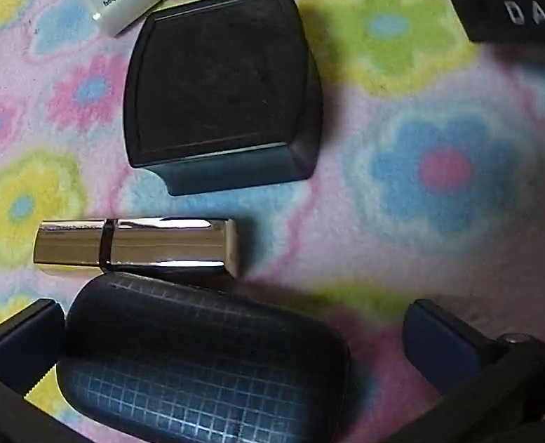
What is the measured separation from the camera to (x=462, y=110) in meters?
0.167

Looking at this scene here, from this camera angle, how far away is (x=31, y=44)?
0.235 metres

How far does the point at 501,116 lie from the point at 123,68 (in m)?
0.151

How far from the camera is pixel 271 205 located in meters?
0.174

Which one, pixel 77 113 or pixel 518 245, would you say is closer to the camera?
pixel 518 245

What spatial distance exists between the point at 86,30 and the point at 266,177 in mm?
127

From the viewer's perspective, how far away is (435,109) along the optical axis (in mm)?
169

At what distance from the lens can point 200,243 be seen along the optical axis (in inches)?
6.23

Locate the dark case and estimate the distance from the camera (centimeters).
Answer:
[200, 379], 13.2 centimeters

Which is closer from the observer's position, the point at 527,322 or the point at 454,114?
the point at 527,322

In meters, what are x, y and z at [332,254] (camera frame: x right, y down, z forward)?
(0.019, 0.010, 0.164)

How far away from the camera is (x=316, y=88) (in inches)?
6.72

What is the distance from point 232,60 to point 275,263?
66 mm

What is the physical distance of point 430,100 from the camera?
0.560ft

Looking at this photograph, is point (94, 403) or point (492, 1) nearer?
point (492, 1)

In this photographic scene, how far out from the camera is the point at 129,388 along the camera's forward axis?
13.4 centimetres

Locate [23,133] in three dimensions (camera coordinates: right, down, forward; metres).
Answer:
(-0.110, -0.038, 0.212)

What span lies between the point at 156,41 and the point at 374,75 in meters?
0.079
